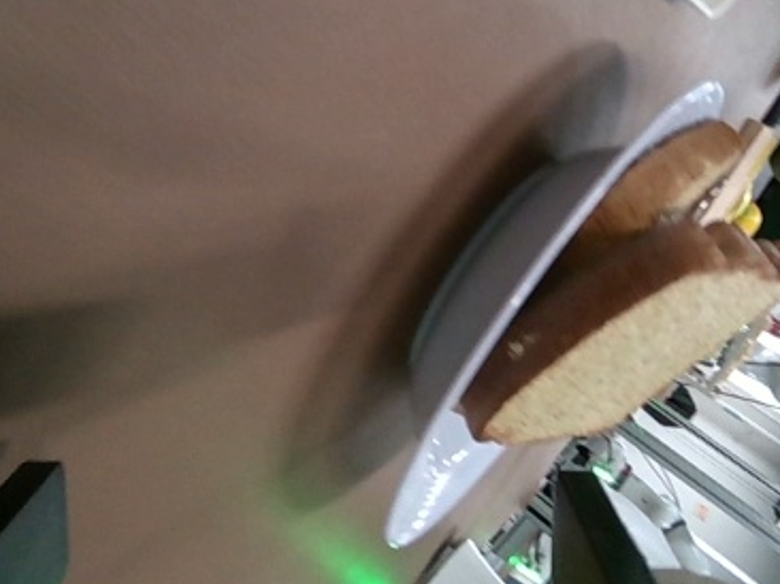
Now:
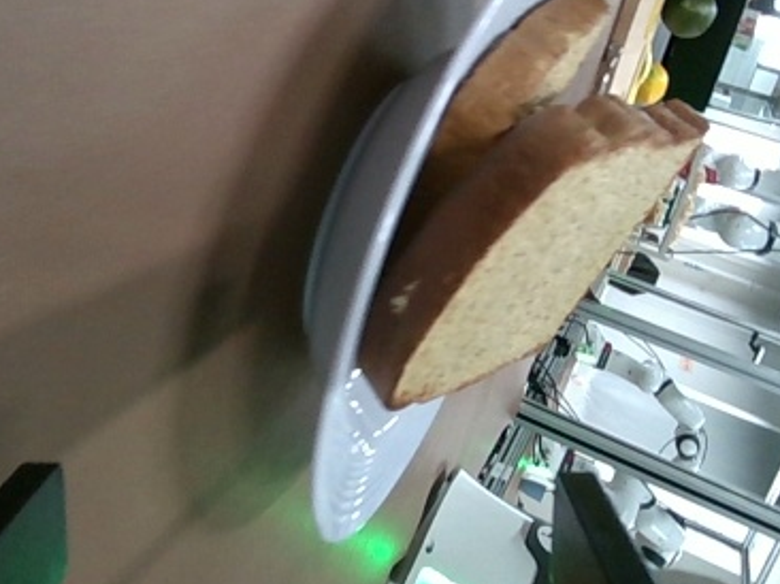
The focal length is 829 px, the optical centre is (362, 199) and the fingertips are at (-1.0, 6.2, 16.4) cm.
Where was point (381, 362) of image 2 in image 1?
[484, 396]
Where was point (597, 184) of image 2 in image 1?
[706, 295]
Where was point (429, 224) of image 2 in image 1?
[560, 290]
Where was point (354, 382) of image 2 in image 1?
[449, 410]
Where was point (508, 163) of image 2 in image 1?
[641, 256]
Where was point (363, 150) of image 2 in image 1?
[510, 213]
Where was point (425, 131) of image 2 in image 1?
[579, 213]
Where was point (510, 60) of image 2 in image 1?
[655, 171]
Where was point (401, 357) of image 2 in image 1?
[504, 395]
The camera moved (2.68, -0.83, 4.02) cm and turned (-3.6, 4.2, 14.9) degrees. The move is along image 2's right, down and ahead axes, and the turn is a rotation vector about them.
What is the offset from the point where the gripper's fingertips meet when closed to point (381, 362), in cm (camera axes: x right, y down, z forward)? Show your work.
In image 1: (484, 396)
Lens distortion: small
With the camera's turn undone = (484, 396) rotated by (3.6, -4.2, -14.9) degrees = (461, 311)
Disparity in x = 461 - 381 = 80 px
Pixels from centre = 461 - 362 = 99 px
Depth = (focal length × move right - pixels from centre × move ahead) / disparity = (829 × 2.68 - 99 × 4.02) / 80 = (2221.72 - 397.98) / 80 = 1823.74 / 80 = 22.8 cm
Right of the camera = (x - centre x) × depth / focal length = (381 - 362) × 22.8 / 829 = 0.5 cm
Down from the camera = (y - centre y) × depth / focal length = (362 - 199) × 22.8 / 829 = 4.5 cm
Offset = (right, down, depth) - fingertips = (0.5, 4.5, 22.8) - (-1.0, 6.2, 16.4) = (1.5, -1.7, 6.4) cm
Would closing now pinch that exact spot? no
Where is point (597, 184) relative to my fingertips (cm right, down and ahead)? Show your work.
In image 1: (706, 295)
Lens distortion: small
With the camera's turn undone = (706, 295) rotated by (3.6, -4.2, -14.9) degrees = (643, 160)
Disparity in x = 643 - 597 = 46 px
Pixels from centre = 643 - 362 = 281 px
Depth = (focal length × move right - pixels from centre × move ahead) / disparity = (829 × 2.68 - 281 × 4.02) / 46 = (2221.72 - 1129.62) / 46 = 1092.1 / 46 = 23.7 cm
Right of the camera = (x - centre x) × depth / focal length = (597 - 362) × 23.7 / 829 = 6.7 cm
Down from the camera = (y - centre y) × depth / focal length = (184 - 199) × 23.7 / 829 = -0.4 cm
Offset = (right, down, depth) - fingertips = (6.7, -0.4, 23.7) - (-1.0, 6.2, 16.4) = (7.7, -6.6, 7.3) cm
Would closing now pinch that exact spot? no
